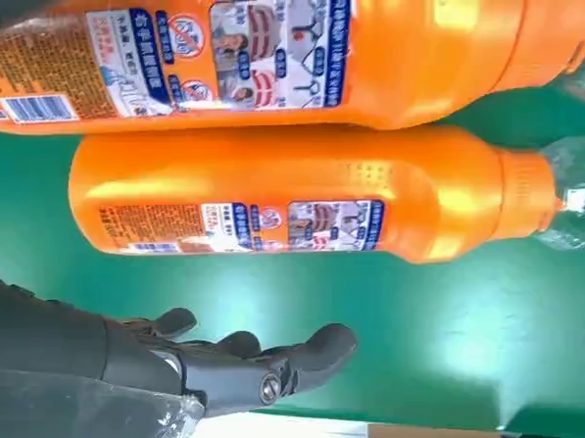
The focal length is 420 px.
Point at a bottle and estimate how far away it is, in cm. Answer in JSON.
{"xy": [415, 193], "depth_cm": 21.5}
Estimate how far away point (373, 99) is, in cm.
17.4
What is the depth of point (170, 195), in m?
0.231
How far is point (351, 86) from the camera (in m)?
0.171
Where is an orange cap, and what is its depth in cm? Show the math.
Pixel: (530, 203)
Endpoints: (523, 236), (531, 153)
Size in the image = √((531 - 523)² + (236 - 153)²) = 83 px
True size ≈ 4.5 cm
Depth = focal length · true size / size in the image = 420 · 4.5 / 83 = 22.8 cm
